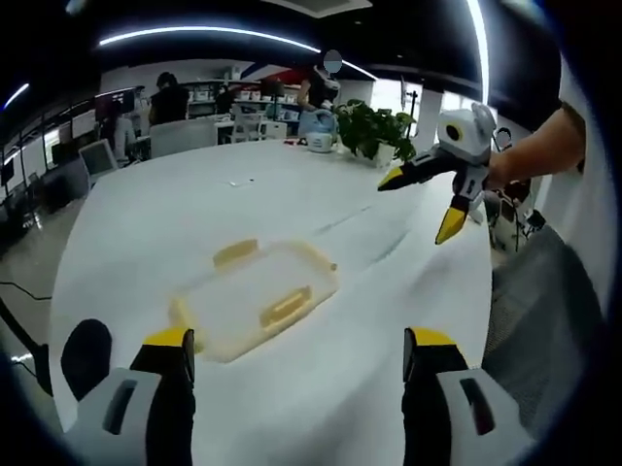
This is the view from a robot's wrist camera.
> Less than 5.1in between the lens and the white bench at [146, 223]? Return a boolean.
false
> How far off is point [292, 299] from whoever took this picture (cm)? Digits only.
18.2
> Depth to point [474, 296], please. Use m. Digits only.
0.240
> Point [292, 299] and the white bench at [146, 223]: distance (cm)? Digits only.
32.5
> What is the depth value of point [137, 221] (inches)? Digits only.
12.0
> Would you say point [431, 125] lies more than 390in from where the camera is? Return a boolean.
false
